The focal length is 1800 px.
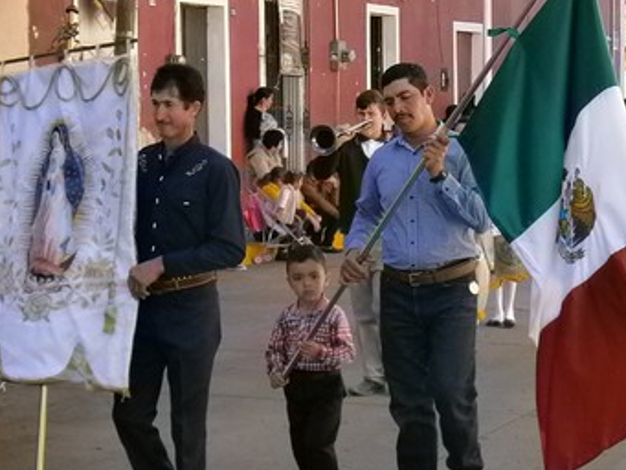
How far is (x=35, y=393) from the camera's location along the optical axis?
11.2 metres

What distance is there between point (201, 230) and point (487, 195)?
44.1 inches

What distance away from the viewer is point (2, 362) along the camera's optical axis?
23.5 feet

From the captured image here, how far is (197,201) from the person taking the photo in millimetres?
7037

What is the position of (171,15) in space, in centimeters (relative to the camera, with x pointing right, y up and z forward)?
(-169, 264, 2203)

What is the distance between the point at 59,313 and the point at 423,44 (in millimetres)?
22562

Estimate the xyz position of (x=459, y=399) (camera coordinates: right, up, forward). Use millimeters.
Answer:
(600, -673, 7321)

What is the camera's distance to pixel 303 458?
763cm

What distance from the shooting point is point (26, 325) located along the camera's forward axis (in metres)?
7.18

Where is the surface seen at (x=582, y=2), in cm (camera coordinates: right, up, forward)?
(104, 90, 690)

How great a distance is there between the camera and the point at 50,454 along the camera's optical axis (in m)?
9.40

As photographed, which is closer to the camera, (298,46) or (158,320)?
(158,320)

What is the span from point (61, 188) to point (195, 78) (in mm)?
694

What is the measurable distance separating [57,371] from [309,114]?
18.5 meters

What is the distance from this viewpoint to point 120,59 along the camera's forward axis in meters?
7.22

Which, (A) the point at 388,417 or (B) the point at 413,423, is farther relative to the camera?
(A) the point at 388,417

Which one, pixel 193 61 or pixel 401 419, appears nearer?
pixel 401 419

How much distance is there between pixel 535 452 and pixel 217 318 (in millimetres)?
2641

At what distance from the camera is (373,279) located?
1147 cm

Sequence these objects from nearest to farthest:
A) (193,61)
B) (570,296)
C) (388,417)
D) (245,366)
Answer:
(570,296), (388,417), (245,366), (193,61)

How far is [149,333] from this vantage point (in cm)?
712

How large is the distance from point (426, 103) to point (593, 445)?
1694 millimetres

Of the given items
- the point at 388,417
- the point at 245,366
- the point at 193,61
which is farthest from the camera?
the point at 193,61
